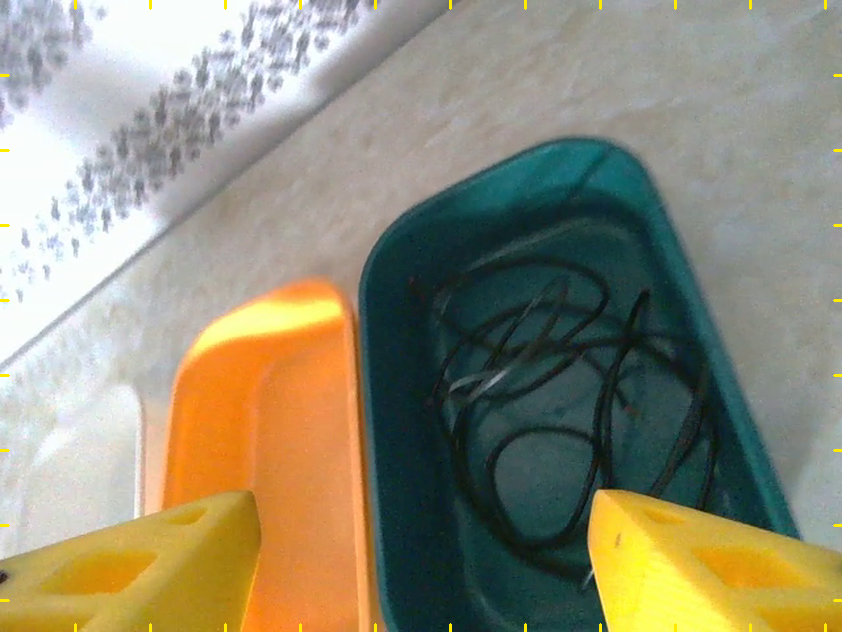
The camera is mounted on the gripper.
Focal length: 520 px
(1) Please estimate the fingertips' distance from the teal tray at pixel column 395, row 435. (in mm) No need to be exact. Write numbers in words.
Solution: one hundred eighty-one millimetres
